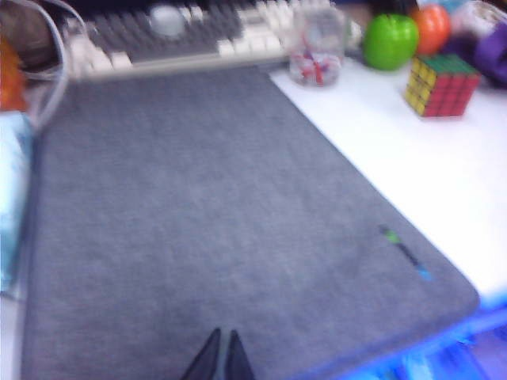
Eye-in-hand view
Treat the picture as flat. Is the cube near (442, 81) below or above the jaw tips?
Above
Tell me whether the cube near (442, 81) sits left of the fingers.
No
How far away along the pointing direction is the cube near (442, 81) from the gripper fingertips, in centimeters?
37.5
